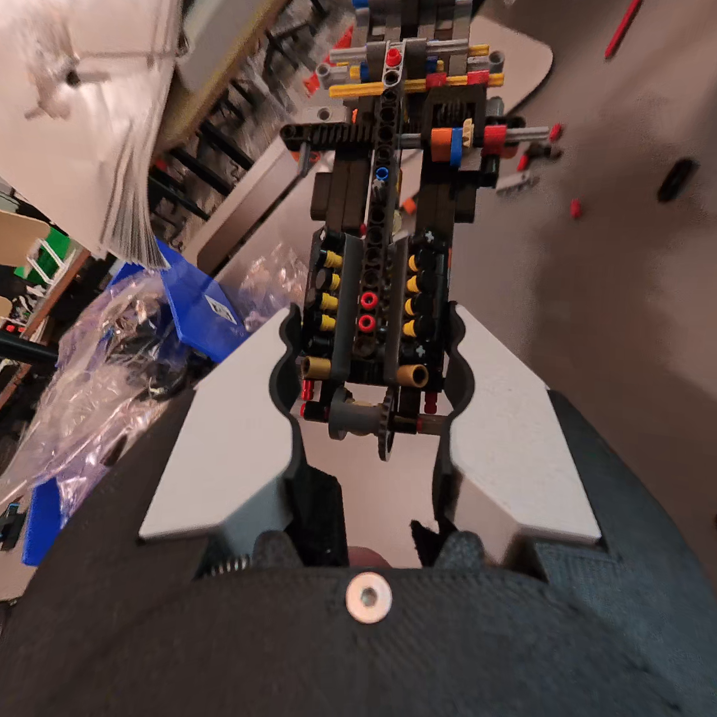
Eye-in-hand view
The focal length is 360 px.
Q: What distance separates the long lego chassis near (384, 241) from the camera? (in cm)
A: 12.9 cm
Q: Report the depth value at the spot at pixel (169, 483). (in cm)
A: 7.1 cm
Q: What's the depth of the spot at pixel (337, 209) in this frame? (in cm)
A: 14.7 cm
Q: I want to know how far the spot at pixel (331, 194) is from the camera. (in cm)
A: 14.9 cm
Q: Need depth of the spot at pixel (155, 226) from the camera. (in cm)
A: 377.7 cm
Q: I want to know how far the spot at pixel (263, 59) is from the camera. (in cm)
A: 340.9 cm
